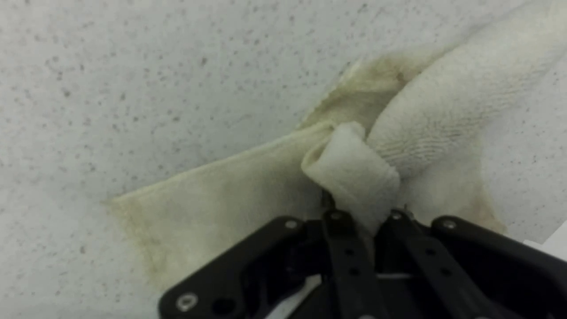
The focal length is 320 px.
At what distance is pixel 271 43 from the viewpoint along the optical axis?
5.46 inches

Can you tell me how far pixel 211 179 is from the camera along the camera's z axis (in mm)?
155

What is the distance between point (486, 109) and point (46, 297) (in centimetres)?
22.8

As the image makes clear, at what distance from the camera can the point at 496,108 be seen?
14.1cm

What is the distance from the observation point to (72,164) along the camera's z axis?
5.57 inches

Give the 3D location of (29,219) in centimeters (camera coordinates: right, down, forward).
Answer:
(-11.6, 2.6, 14.7)

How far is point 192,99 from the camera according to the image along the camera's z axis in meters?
0.141

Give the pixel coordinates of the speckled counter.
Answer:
(133,98)

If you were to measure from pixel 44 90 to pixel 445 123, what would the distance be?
0.540ft

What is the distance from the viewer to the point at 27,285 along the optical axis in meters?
0.160

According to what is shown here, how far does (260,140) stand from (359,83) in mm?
54

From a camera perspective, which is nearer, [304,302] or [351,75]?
[304,302]

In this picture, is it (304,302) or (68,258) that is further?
(68,258)

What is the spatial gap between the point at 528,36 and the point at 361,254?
122 millimetres

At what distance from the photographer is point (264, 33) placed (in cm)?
13.6

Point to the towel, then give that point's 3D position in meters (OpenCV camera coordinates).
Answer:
(359,177), at (0.031, 0.007, 0.136)

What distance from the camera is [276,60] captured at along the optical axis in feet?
0.466

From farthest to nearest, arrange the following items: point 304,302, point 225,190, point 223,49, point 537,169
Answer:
point 537,169 → point 225,190 → point 223,49 → point 304,302

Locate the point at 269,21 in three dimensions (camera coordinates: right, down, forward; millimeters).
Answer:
(-7, -58, 135)
